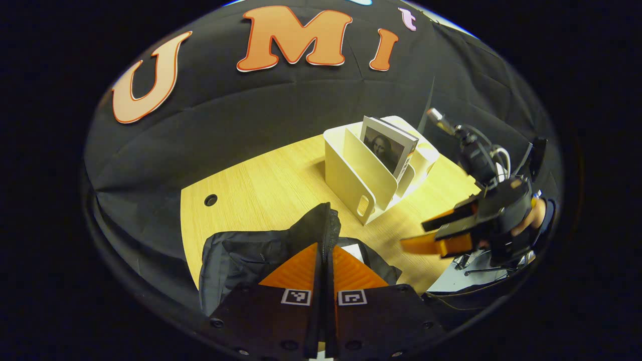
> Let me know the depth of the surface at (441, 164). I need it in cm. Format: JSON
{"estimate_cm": 60.7}
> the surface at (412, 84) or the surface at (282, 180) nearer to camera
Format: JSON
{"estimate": "surface at (282, 180)"}
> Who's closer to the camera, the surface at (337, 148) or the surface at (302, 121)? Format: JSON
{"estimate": "surface at (337, 148)"}
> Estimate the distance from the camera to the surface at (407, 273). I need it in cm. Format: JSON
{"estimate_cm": 31.2}
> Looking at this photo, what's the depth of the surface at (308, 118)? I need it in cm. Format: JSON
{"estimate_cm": 57.8}
